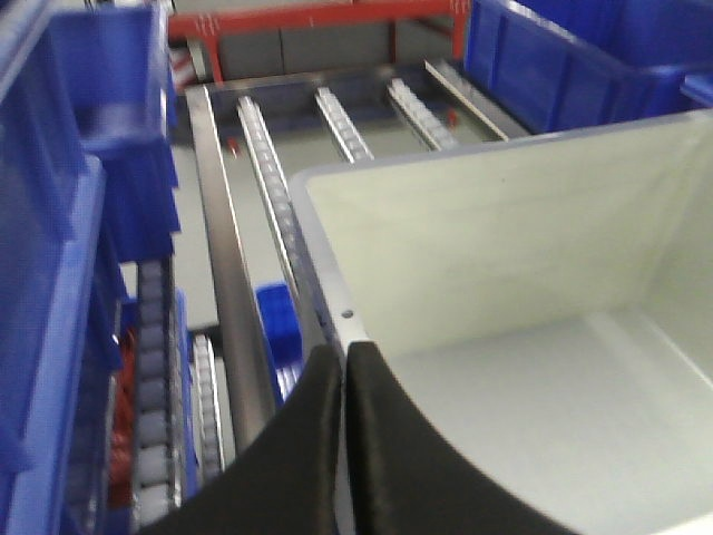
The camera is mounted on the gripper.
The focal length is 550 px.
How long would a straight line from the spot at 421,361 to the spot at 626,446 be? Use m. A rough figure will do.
0.18 m
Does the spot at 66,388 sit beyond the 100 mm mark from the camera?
Yes.
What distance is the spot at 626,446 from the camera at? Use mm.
456 mm.
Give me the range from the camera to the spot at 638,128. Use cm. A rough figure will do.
43 cm from the camera.
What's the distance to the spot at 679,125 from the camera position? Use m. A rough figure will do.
The spot at 679,125 sits about 0.44 m away.
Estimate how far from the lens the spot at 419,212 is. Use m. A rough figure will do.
I'd estimate 0.42 m.
